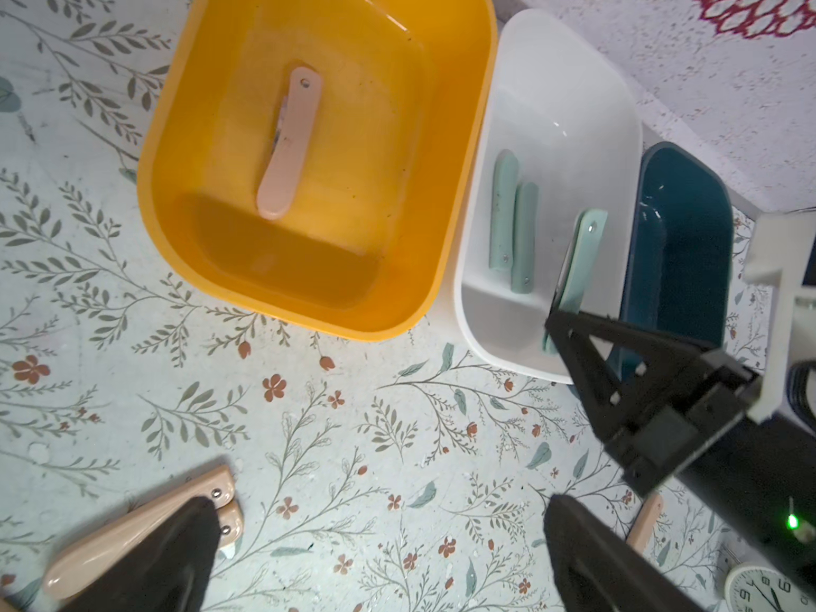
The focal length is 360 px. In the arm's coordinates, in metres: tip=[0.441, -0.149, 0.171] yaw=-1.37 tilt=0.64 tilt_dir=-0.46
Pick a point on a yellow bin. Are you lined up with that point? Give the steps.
Yellow bin: at (339, 267)
Where the gripper would land, going straight down: (292, 398)
Error right in the image ~ 0.033 m
Error up in the image ~ 0.086 m
Image right, in the arm's axes = (cos(yaw), sin(yaw)) = (cos(-1.37), sin(-1.37)) = (0.199, -0.980)
Image up, in the arm's axes = (-sin(yaw), cos(yaw)) = (0.980, 0.199)
Move = error right * image right + error up * image up = 0.033 * (0.199, -0.980) + 0.086 * (0.980, 0.199) = (0.091, -0.015) m
Target = tip + move = (0.441, -0.149) + (0.091, -0.015) = (0.532, -0.164) m
Length of the move = sqrt(0.091**2 + (-0.015)**2) = 0.092 m
Lined up (within 0.02 m)? 0.092 >= 0.02, so no
